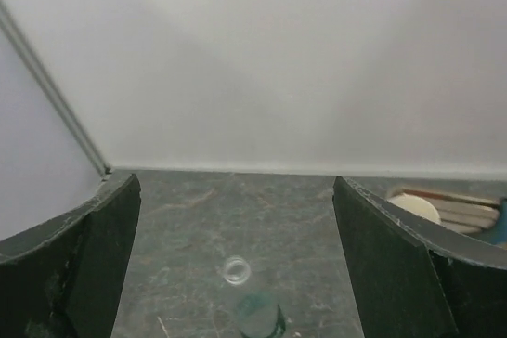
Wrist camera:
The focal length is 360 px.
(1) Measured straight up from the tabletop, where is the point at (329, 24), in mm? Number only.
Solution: 338
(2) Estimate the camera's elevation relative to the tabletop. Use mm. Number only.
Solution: 601
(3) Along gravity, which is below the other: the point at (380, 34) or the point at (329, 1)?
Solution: point at (380, 34)
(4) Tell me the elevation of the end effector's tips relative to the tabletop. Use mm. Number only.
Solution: 498
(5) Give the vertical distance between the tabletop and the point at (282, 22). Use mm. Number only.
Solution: 353
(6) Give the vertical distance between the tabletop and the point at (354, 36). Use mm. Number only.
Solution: 312
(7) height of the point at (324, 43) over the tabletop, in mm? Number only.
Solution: 304
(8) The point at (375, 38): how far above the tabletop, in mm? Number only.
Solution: 303
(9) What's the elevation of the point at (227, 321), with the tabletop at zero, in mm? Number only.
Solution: 0
